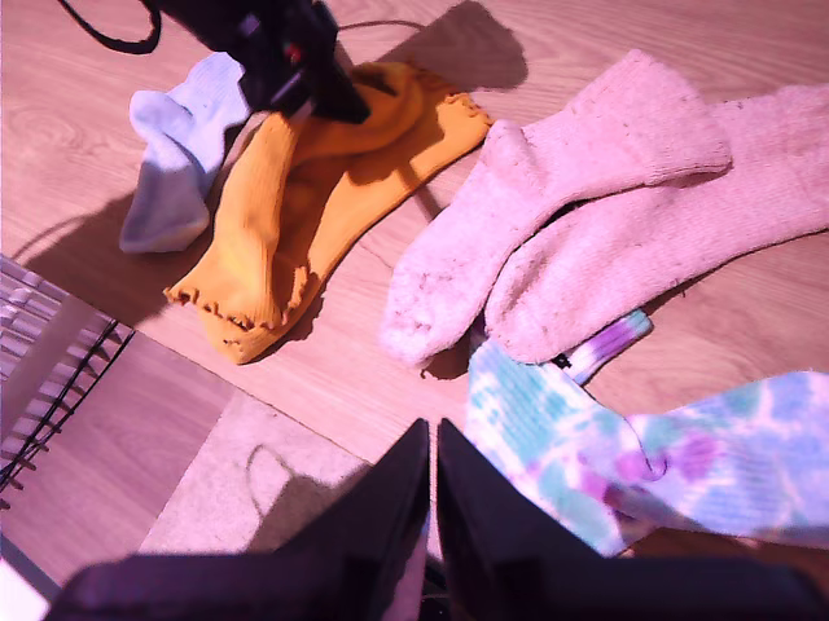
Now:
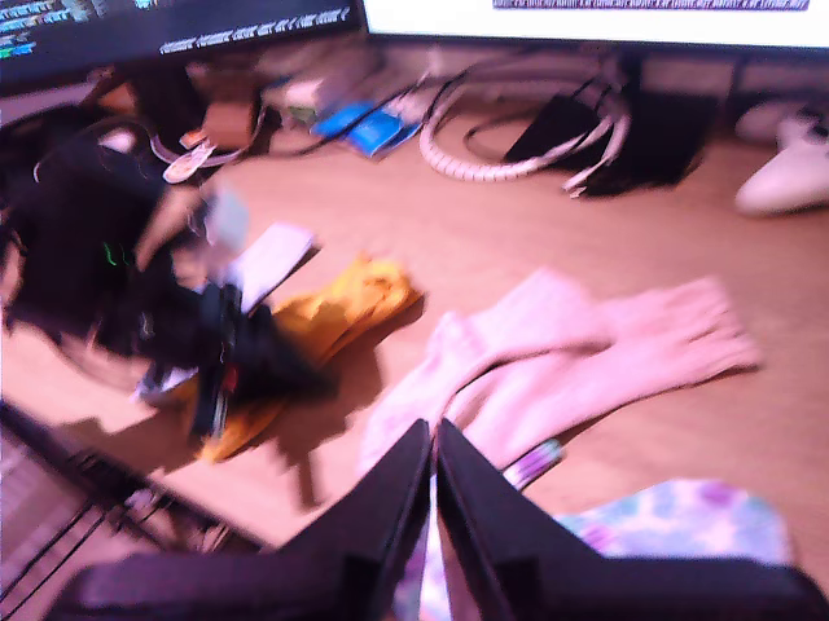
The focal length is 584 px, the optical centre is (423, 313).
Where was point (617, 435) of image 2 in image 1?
[724, 300]
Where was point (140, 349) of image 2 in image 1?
moved
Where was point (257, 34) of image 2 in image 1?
out of view
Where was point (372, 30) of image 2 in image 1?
out of view
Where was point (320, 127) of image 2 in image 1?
out of view
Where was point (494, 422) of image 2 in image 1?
[561, 290]
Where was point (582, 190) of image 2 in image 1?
out of view
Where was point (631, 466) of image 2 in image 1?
[741, 343]
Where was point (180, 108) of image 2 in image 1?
out of view
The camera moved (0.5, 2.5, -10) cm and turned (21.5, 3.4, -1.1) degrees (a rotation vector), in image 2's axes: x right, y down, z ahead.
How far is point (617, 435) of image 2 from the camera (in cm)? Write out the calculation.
Match in image 1: (724, 300)
Lens distortion: small
Corrected for the turn = (724, 300) rotated by (-21.5, -3.4, 1.1) degrees = (697, 531)
Parallax in y = 531 - 435 = 96 px
Pixels from centre = 531 - 313 = 218 px
Depth = (focal length * move down - pixels from centre * move ahead) / parallax = (584 * 2.5 - 218 * (-10)) / 96 = (1460 - (-2180)) / 96 = 3640 / 96 = 37.9 cm
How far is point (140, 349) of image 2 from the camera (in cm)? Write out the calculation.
Match in image 1: it moved, so can't triangulate
Depth ≈ 34.9 cm
